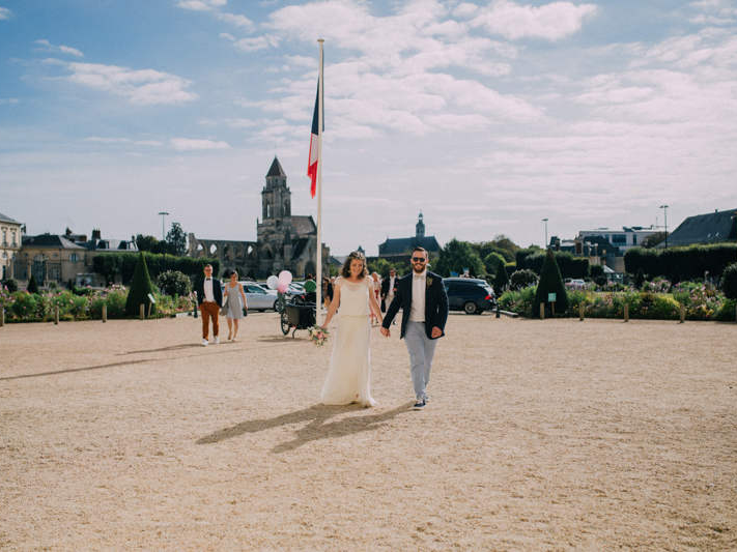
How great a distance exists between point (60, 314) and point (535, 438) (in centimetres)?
1959

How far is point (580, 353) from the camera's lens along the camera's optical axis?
35.6 feet

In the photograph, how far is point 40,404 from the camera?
6546 millimetres

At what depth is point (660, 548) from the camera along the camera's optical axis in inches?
120

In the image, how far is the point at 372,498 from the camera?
3718mm

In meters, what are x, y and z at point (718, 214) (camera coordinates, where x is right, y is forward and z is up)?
(43.21, 69.93, 7.53)

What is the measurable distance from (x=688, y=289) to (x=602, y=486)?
20.5 metres

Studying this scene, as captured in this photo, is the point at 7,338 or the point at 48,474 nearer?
the point at 48,474

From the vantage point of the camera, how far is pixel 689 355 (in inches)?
410

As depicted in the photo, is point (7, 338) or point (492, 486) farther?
point (7, 338)

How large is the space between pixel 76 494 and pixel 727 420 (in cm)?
589

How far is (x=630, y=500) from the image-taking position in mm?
3661

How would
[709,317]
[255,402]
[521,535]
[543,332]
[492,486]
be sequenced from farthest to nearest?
[709,317] → [543,332] → [255,402] → [492,486] → [521,535]

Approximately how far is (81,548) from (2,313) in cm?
1857

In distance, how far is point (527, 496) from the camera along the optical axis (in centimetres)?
374

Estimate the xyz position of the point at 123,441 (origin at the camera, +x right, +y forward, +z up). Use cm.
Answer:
(-221, 502, -150)

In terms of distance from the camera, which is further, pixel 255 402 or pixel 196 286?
pixel 196 286

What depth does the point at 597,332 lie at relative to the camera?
14879 mm

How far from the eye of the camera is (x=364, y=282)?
21.5ft

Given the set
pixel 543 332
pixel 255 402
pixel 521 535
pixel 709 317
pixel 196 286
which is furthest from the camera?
pixel 709 317

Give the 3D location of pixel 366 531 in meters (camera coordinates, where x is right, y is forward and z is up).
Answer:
(-0.01, 3.24, -1.48)

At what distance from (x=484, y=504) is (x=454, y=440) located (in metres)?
1.41

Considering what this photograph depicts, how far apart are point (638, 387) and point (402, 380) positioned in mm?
3117
